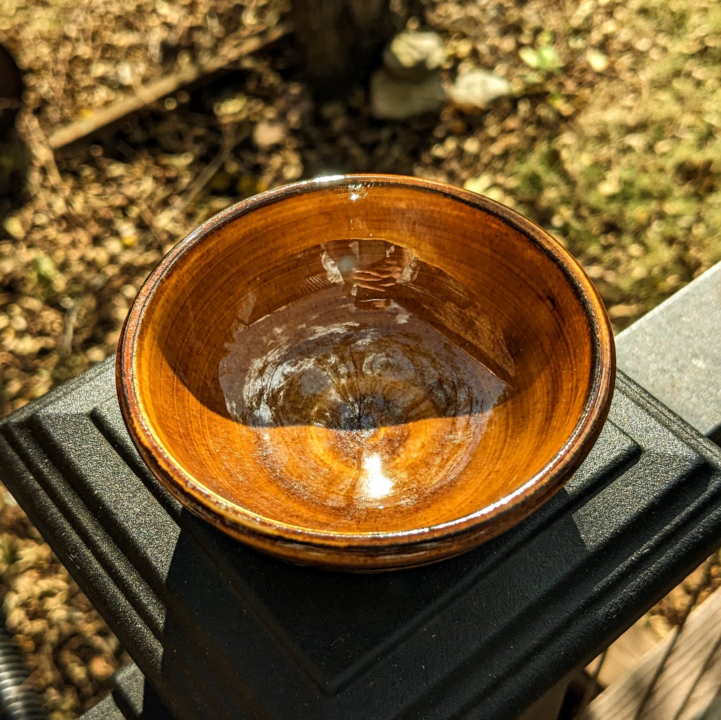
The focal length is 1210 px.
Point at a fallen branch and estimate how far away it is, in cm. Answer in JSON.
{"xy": [158, 91], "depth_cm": 209.6}
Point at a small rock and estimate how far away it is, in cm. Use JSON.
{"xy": [403, 96], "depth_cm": 207.0}
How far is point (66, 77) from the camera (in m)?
2.145
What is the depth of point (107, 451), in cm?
119.9
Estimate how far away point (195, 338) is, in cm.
109.5
